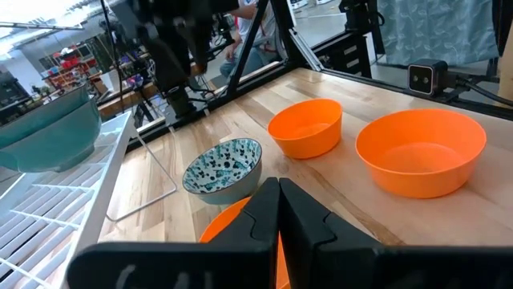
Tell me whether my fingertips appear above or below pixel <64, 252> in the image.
above
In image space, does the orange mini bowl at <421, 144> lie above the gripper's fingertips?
yes
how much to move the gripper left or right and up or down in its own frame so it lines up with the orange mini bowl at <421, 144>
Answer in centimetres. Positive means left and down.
[-19.5, 5.4]
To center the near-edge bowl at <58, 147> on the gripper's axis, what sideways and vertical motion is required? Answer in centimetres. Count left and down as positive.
[21.2, 3.3]
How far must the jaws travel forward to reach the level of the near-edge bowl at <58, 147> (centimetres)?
14.5
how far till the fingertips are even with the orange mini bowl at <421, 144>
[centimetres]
21.2
